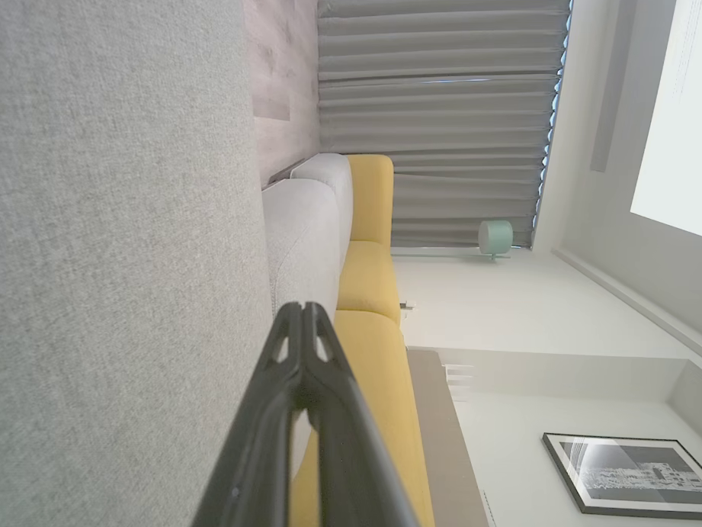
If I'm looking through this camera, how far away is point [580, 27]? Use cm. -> 327.7
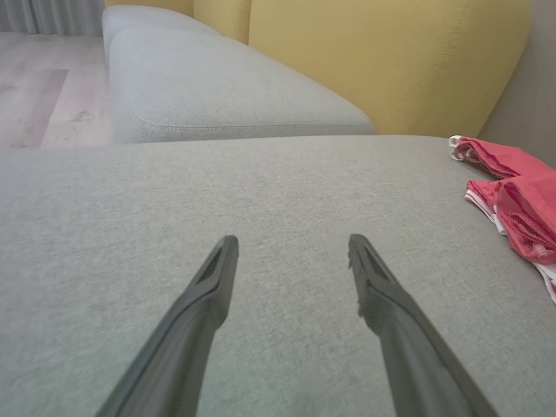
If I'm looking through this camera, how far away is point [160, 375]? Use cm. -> 5.7
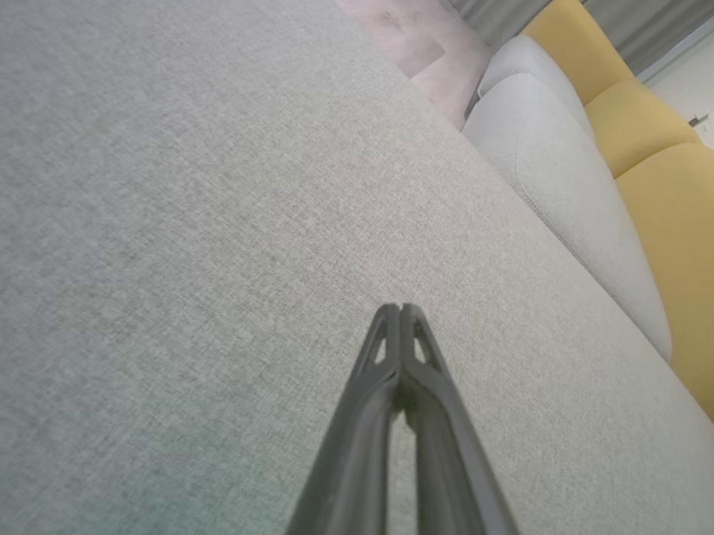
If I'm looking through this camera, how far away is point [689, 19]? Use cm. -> 251.4
